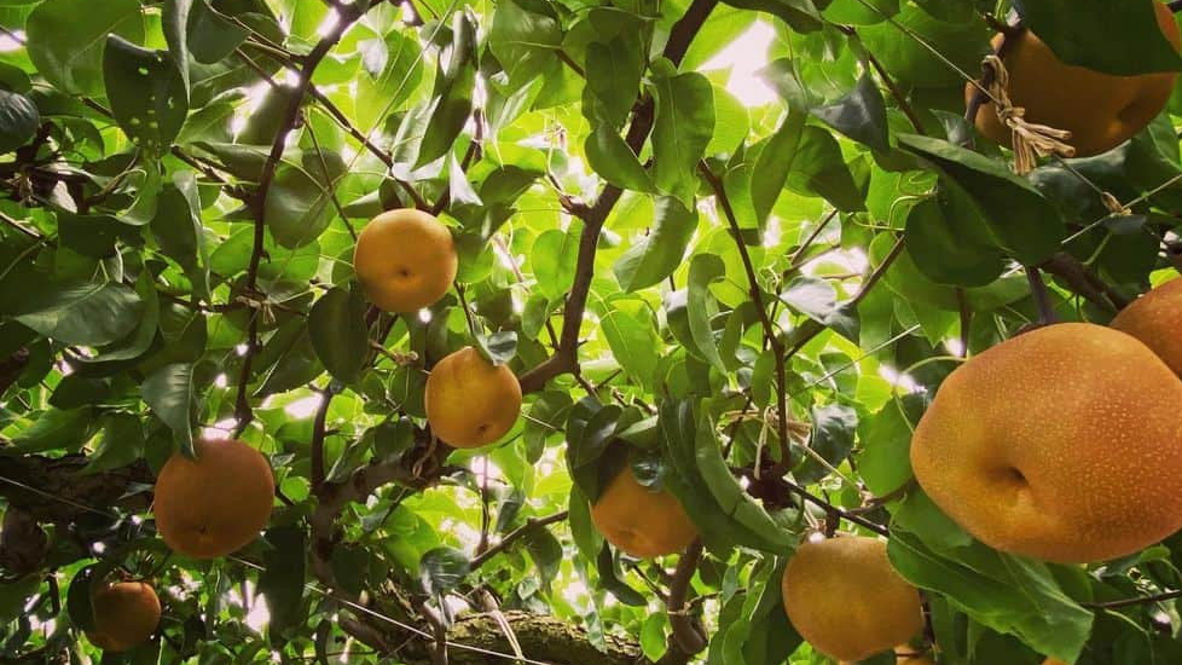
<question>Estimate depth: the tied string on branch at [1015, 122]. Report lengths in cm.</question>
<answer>41.0 cm</answer>
